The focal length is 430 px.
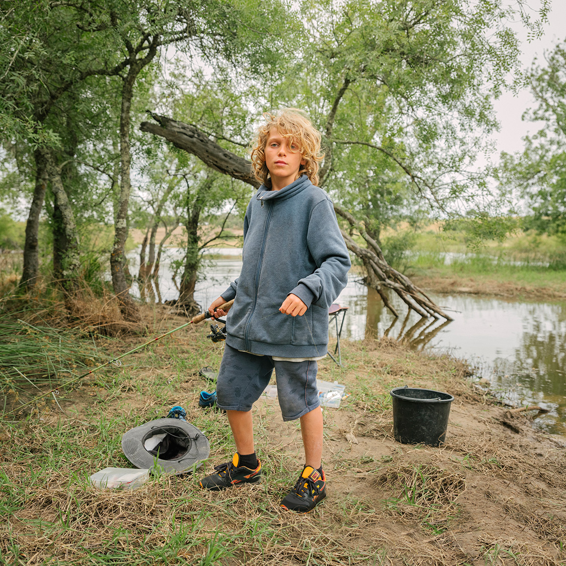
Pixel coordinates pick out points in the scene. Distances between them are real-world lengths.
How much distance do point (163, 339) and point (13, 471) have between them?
2853mm

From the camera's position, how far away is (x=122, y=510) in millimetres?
1840

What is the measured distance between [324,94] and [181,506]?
751cm

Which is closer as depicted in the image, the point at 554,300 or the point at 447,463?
the point at 447,463

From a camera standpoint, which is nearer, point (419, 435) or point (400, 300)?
point (419, 435)

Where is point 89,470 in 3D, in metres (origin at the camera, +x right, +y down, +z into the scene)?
(-0.99, 0.96, 2.21)

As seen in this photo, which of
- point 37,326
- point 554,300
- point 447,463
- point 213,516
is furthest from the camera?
point 554,300

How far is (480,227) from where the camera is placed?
23.8ft

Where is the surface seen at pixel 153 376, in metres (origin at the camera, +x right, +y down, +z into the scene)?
(-1.16, 0.83, 3.88)

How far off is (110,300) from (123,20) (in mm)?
3002

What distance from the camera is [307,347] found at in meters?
1.88

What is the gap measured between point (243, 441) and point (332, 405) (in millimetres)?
1504

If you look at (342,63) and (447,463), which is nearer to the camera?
(447,463)

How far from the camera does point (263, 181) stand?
2.23 metres

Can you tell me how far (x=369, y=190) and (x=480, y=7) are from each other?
16.7ft

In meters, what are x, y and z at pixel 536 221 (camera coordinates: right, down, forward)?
(11.88, -2.90, 20.30)

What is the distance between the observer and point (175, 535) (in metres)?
1.65

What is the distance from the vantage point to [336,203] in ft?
27.2

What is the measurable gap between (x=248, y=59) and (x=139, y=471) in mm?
5240

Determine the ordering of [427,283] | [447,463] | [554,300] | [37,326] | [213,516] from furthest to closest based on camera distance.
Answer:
[427,283] → [554,300] → [37,326] → [447,463] → [213,516]

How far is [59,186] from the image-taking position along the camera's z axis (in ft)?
17.4

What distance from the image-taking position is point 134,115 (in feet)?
27.1

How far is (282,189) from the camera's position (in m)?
1.99
